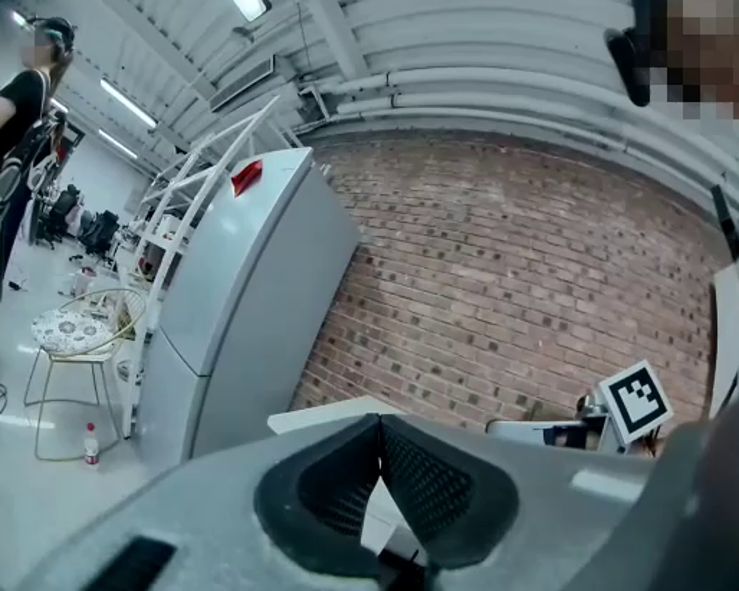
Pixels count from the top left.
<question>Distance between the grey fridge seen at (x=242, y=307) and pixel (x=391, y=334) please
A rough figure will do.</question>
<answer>Roughly 64 centimeters</answer>
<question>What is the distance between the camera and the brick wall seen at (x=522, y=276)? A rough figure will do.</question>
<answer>Roughly 87 centimeters</answer>
